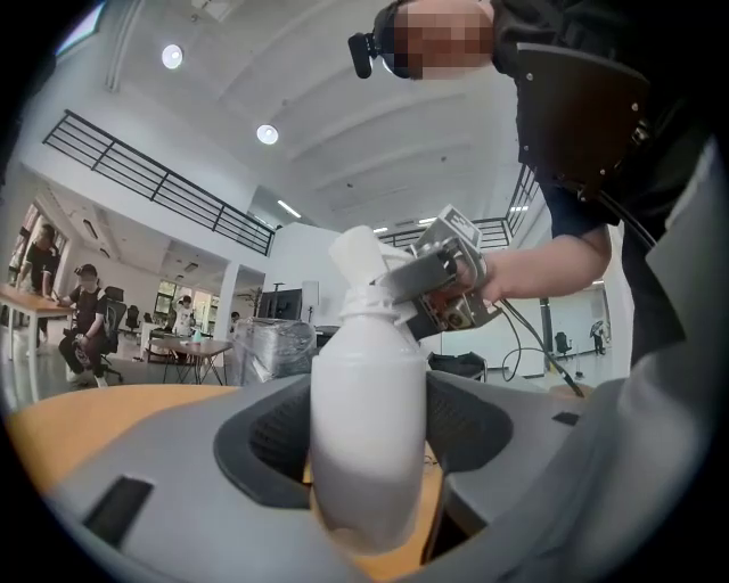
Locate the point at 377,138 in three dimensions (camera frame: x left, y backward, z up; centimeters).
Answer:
(-45.8, -467.0, 499.6)

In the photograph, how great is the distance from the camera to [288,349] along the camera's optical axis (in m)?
1.459

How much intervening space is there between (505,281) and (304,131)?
277.80 inches

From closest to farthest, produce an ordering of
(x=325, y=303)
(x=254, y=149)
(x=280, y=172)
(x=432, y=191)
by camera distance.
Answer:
1. (x=325, y=303)
2. (x=254, y=149)
3. (x=280, y=172)
4. (x=432, y=191)

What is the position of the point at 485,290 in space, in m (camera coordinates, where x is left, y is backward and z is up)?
(-0.184, -0.228, -0.006)

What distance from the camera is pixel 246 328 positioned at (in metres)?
1.496

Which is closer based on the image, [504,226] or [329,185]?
[504,226]

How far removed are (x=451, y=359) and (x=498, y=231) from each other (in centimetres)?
462.6

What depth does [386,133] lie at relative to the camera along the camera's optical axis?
4.494m

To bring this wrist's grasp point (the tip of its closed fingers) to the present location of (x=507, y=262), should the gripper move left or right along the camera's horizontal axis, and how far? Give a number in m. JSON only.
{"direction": "right", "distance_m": 0.213}

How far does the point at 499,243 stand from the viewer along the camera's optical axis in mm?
4293

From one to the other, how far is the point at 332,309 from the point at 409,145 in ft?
19.383

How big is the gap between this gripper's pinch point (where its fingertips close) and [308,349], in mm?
1728

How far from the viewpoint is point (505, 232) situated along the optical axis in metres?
4.143

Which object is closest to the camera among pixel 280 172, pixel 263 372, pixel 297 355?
pixel 263 372

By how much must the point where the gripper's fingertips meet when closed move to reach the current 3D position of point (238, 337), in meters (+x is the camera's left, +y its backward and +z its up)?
(1.303, -1.399, -0.469)

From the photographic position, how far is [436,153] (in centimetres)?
487.8

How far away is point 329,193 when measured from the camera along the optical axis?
7.094 meters

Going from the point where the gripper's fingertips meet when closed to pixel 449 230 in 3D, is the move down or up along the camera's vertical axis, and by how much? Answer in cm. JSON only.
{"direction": "up", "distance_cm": 13.9}

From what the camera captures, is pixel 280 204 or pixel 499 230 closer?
pixel 499 230

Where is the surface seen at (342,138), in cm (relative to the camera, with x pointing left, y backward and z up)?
(73.2, -471.6, 506.0)

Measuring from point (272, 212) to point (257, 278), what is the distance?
10.994ft

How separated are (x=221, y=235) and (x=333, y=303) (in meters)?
3.812

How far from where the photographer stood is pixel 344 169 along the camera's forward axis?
19.481ft

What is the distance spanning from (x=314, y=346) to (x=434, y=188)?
24.636ft

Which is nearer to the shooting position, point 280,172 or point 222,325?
point 222,325

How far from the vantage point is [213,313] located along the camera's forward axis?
8053 mm
